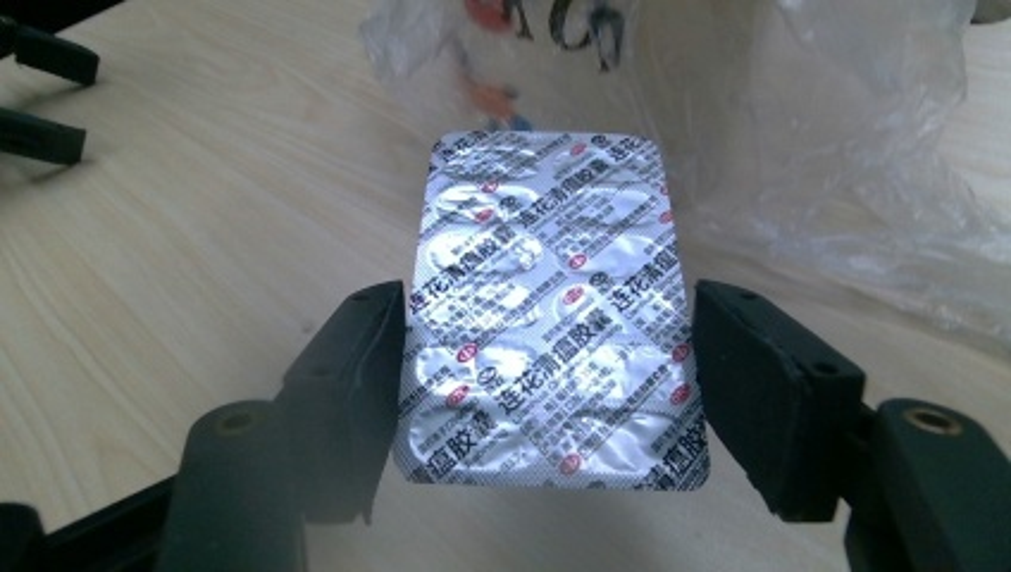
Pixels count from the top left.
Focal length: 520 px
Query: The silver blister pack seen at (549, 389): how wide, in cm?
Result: 4.9 cm
